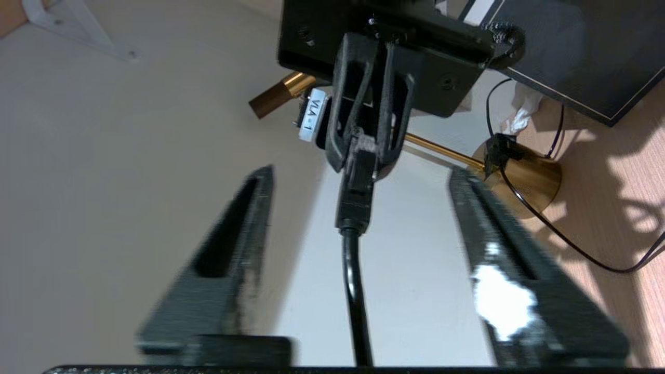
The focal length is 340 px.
How far is the spot at (38,279) from where the picture was taken?
A) 33.9 centimetres
B) 55.8 centimetres
A)
From where this photo was taken, how far away is the spot at (602,116)?
A) 24.4 centimetres
B) 100.3 centimetres
C) 49.4 centimetres
D) 203.6 centimetres
C)
camera to the spot at (659,40) distance pls
A) 75.2 centimetres
B) 43.6 centimetres
B)
Compute the depth of the spot at (130,198) in camera coordinates.
A) 40.7 centimetres
B) 67.3 centimetres
A)
Please give distance of the spot at (38,279) from the spot at (130,198).
A) 11.7 centimetres
B) 16.5 centimetres
A)
Estimate how far from the lens the spot at (624,245) is.
A) 21.3 centimetres
B) 84.5 centimetres
C) 42.5 centimetres
D) 168.3 centimetres
C)
I need to know if the spot at (116,149) is closer than 60 centimetres to the camera.
A) Yes
B) No
A)
